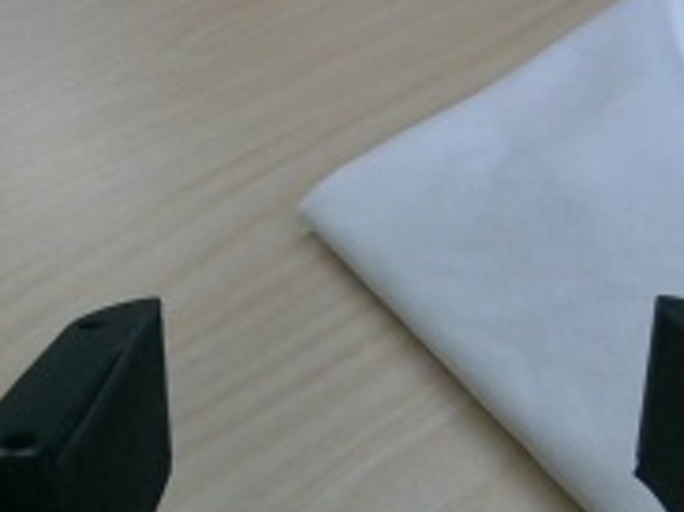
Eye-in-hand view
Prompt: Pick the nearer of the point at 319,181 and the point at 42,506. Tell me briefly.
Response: Going with the point at 42,506.

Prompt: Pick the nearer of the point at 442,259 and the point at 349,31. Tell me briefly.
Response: Going with the point at 442,259.

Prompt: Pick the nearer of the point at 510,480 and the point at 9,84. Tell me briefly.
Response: Going with the point at 510,480.

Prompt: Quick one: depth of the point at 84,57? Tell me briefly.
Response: The camera is 28.5 cm from the point at 84,57.

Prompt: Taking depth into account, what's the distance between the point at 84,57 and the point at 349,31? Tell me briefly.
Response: approx 9.2 cm

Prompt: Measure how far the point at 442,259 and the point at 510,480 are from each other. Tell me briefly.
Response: The distance is about 5.3 cm.

